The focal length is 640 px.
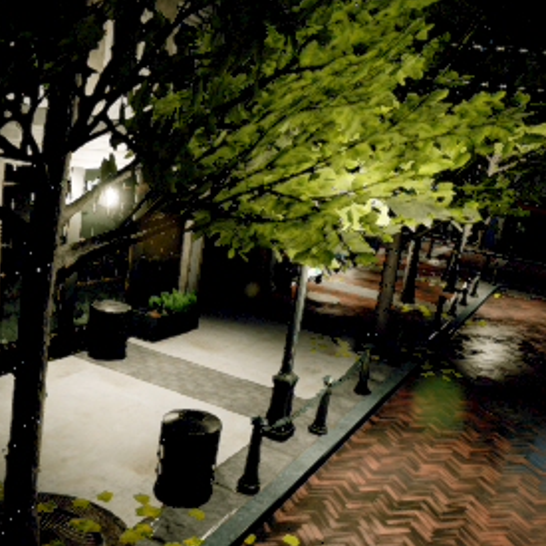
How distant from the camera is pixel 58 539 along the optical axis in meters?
5.65

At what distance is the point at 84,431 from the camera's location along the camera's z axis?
7778 millimetres

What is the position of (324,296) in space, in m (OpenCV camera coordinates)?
(1.45, 0.70, 17.58)

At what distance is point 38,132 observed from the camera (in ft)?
27.6

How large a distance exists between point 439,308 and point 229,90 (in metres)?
11.3

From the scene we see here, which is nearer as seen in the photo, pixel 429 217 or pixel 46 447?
pixel 429 217

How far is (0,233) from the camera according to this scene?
8629 mm

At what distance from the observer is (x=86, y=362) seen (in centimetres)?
1008

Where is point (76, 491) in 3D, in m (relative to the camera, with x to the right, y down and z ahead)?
(-2.02, 2.26, 6.48)

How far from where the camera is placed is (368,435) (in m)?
9.23

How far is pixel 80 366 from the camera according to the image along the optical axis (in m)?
9.87

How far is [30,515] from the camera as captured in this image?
17.0 feet

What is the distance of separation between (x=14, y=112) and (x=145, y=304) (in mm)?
7056

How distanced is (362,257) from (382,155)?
3.08 feet

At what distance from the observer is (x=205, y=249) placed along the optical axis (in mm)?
14218

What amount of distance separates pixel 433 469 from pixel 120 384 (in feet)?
15.3

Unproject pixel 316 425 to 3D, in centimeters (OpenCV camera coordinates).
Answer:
(61, 214, 867)

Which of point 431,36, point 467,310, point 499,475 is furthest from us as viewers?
point 467,310

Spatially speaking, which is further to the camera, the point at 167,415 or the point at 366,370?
the point at 366,370

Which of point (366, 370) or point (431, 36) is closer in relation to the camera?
point (366, 370)

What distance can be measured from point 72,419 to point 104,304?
245 cm

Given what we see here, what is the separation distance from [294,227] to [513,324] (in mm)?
16077

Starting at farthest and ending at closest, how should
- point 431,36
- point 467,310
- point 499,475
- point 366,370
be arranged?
1. point 467,310
2. point 431,36
3. point 366,370
4. point 499,475
